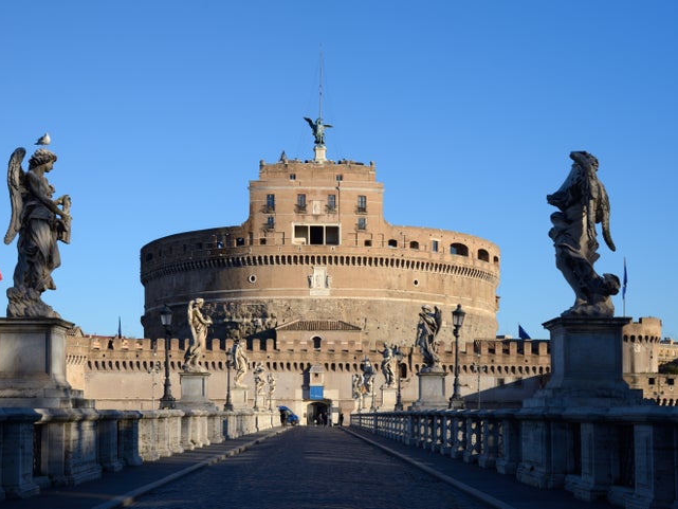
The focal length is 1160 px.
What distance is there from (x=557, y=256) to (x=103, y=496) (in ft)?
18.4

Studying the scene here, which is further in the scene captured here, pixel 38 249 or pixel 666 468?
pixel 38 249

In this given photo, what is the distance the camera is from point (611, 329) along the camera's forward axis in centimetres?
1223

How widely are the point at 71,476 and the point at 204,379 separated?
51.6 feet

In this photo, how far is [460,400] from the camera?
2797 centimetres

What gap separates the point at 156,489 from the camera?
12.7 meters

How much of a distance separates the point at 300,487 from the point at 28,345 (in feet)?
11.2

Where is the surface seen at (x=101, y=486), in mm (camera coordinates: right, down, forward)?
(-2559, 2491, 12482)

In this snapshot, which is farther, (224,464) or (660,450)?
(224,464)

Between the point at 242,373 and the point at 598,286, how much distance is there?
35.5 meters

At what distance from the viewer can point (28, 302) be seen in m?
12.5

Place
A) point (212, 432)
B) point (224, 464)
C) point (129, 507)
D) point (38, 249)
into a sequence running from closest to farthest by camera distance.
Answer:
point (129, 507) < point (38, 249) < point (224, 464) < point (212, 432)

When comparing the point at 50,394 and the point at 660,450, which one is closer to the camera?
the point at 660,450

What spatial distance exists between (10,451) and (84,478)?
2.36 metres

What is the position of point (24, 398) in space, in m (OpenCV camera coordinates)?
(-3.29, 1.51, 12.14)

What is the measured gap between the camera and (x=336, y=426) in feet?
216

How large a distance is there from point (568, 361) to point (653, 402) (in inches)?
38.9

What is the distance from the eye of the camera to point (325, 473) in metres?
15.6

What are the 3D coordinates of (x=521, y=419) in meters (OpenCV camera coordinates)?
(2.04, 1.84, 12.98)

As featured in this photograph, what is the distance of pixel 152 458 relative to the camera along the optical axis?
17.5 metres

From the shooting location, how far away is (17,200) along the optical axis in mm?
12924

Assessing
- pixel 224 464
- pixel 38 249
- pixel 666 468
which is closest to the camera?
pixel 666 468

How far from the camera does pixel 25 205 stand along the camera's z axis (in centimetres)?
1296
